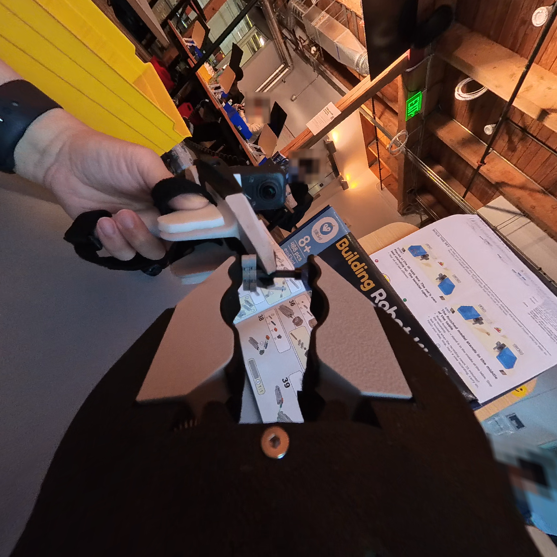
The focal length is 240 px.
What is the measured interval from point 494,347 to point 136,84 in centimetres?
78.3

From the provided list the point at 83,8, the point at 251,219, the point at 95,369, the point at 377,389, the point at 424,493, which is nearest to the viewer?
the point at 424,493

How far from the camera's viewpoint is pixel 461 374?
37.2 centimetres

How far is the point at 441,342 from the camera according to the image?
0.391m

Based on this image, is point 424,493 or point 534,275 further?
point 534,275

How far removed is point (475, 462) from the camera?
5.1 centimetres

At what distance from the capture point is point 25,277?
17.7 centimetres

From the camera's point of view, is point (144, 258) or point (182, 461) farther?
point (144, 258)

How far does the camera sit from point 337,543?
3.9cm

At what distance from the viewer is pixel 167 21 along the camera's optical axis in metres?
3.943

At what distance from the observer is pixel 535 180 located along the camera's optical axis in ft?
10.388

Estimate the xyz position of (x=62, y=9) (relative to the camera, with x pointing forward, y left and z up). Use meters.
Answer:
(0.347, 0.321, 0.399)

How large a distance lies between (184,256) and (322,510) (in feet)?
0.542

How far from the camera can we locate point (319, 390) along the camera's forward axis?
0.076 m

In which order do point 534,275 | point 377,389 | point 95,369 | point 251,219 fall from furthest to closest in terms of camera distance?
1. point 534,275
2. point 95,369
3. point 251,219
4. point 377,389

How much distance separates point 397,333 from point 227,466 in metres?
0.064

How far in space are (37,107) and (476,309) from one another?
1.870ft

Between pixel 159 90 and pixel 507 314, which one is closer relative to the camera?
pixel 507 314

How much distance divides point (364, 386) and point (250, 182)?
9.11 inches

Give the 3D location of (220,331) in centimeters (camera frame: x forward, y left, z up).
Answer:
(8.2, 2.0, -1.8)

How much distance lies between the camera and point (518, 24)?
2288mm

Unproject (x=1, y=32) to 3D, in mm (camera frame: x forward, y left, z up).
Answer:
(224, 264, 236)

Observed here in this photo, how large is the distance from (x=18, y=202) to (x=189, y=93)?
4.172 m
